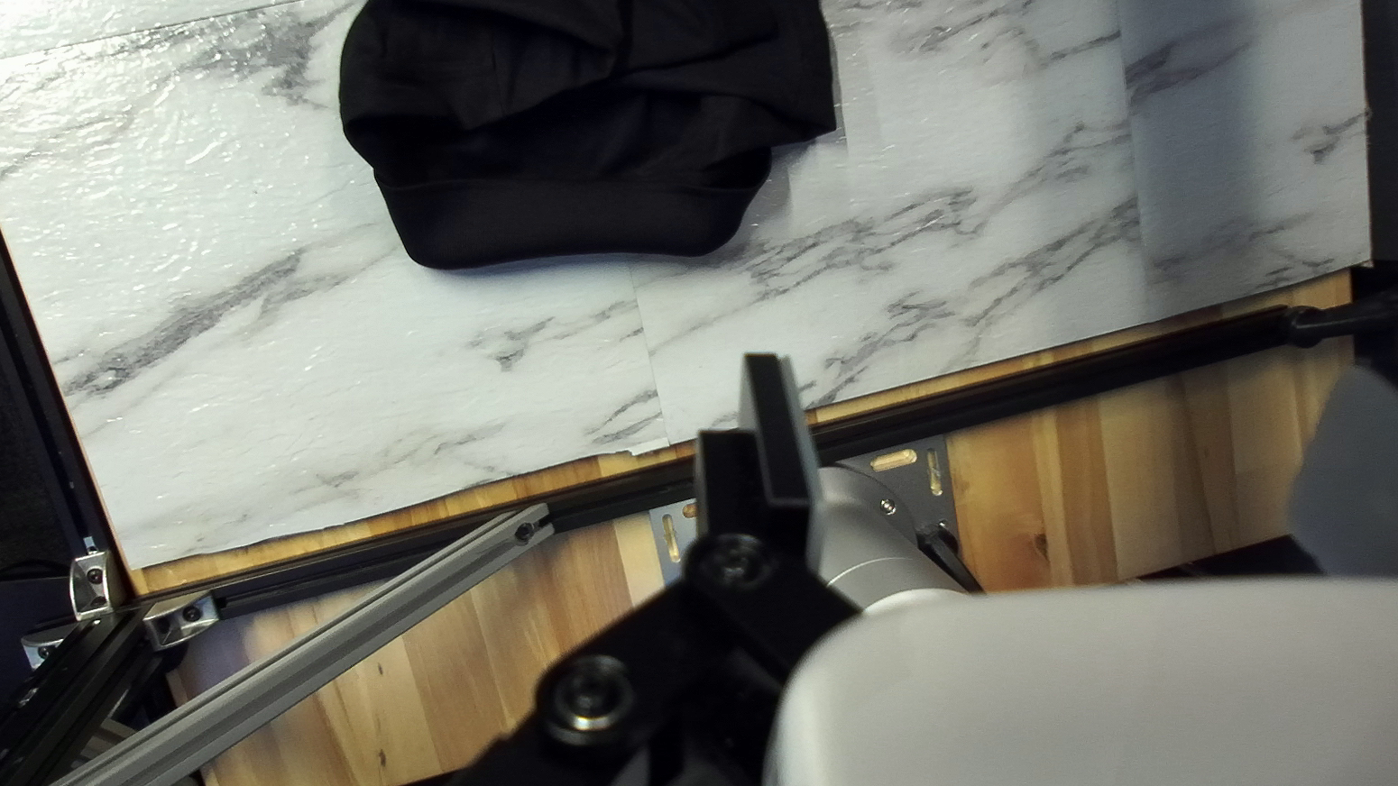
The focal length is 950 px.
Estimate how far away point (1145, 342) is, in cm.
59.0
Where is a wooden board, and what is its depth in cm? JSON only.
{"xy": [1116, 484], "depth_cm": 61.1}
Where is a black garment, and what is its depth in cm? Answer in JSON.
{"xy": [586, 48], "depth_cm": 48.0}
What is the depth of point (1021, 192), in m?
0.558
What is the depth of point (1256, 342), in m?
0.594
